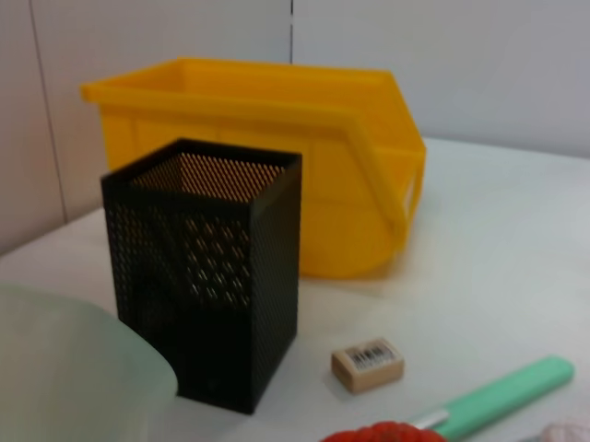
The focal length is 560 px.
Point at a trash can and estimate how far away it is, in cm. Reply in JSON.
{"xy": [277, 157], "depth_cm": 28.6}
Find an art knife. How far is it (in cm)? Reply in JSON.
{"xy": [502, 401], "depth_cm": 26.5}
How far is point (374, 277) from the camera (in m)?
0.387
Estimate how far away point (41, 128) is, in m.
0.437
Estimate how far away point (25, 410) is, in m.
0.243
